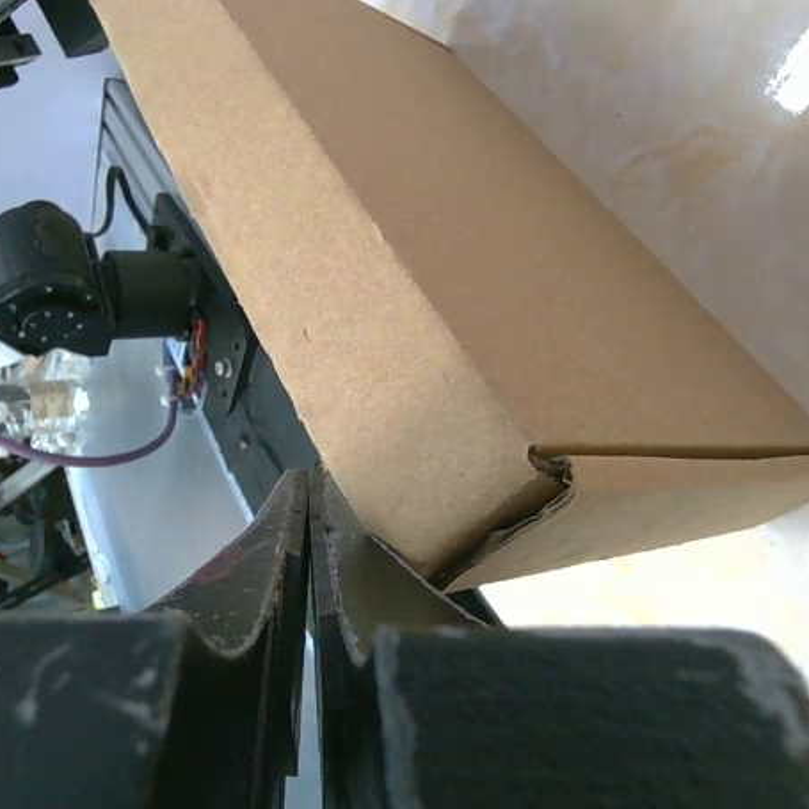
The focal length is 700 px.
end effector tip to the cardboard at [489, 356] distance ... 0.057 metres.
